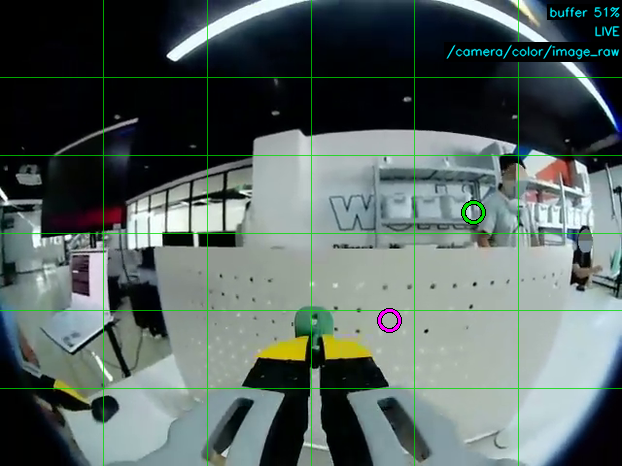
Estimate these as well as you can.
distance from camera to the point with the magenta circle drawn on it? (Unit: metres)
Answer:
0.20 meters
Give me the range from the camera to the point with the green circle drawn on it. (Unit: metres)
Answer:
2.00 meters
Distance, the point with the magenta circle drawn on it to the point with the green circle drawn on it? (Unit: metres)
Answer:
2.67 meters
